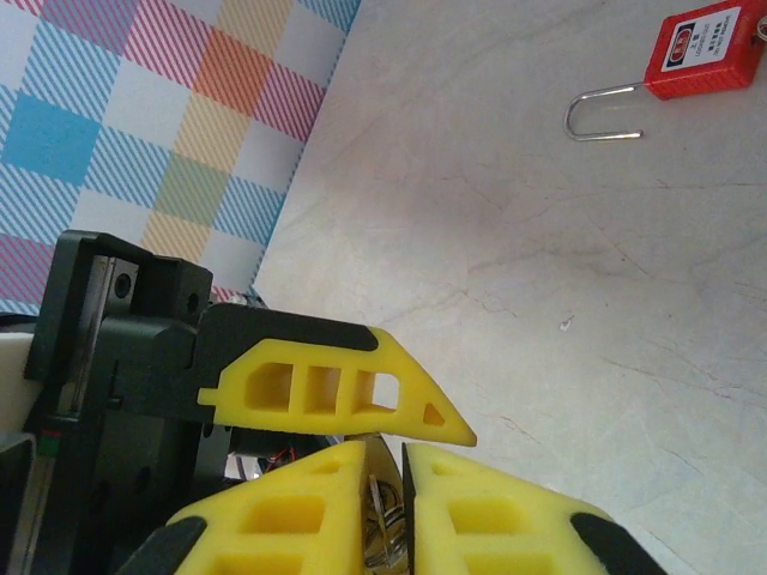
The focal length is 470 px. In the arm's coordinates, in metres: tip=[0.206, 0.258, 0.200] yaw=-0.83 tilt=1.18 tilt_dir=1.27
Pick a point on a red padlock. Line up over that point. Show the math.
Red padlock: pixel (710, 48)
Where the gripper would land: (729, 493)
Offset right in the picture ≈ 0.061 m, ignoring height (the point only appears left of the landing spot because of the viewpoint)
Offset up in the picture ≈ 0.199 m
Picture right, in the arm's axes = (cos(yaw), sin(yaw)) = (cos(-0.83), sin(-0.83)) = (0.675, -0.738)
Picture up, in the arm's axes = (-sin(yaw), cos(yaw)) = (0.738, 0.675)
Move = offset right * picture right + offset up * picture up = 0.061 * (0.675, -0.738) + 0.199 * (0.738, 0.675) = (0.188, 0.089) m
Goal = tip + move = (0.206, 0.258) + (0.188, 0.089) = (0.394, 0.347) m
Distance to move = sqrt(0.188^2 + 0.089^2) = 0.208 m
Lined up to begin with (within 0.02 m)? 0.208 >= 0.02, so no
